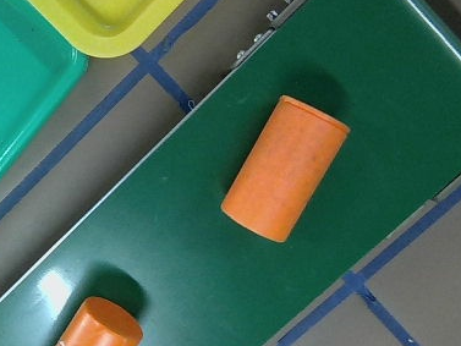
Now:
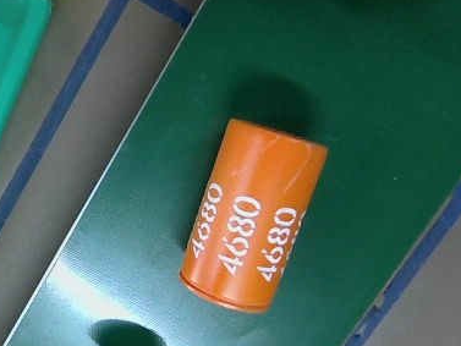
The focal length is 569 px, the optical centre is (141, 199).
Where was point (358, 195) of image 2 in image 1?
[273, 268]
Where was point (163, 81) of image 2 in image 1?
[156, 152]
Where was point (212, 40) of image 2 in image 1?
[198, 134]
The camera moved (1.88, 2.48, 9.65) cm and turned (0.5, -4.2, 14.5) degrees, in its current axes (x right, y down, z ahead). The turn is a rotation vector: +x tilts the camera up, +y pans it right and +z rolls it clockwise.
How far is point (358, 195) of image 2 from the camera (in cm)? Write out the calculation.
In image 1: (273, 268)
Lens distortion: small
With the camera's turn undone = (273, 268) rotated by (-0.5, 4.2, -14.5) degrees = (332, 233)
Shift in y = 233 - 195 = 38 px
Pixels from centre = 233 - 199 = 34 px
Depth = (focal length · move down - pixels from centre · move ahead) / shift = (569 · 2.48 - 34 · 9.65) / 38 = (1411.12 - 328.1) / 38 = 1083.02 / 38 = 28.5 cm
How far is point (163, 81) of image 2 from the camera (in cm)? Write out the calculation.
In image 1: (156, 152)
Lens distortion: small
With the camera's turn undone = (156, 152) rotated by (-0.5, 4.2, -14.5) degrees = (186, 149)
Shift in y = 149 - 81 = 68 px
Pixels from centre = 149 - 199 = -50 px
Depth = (focal length · move down - pixels from centre · move ahead) / shift = (569 · 2.48 - (-50) · 9.65) / 68 = (1411.12 - (-482.5)) / 68 = 1893.62 / 68 = 27.8 cm
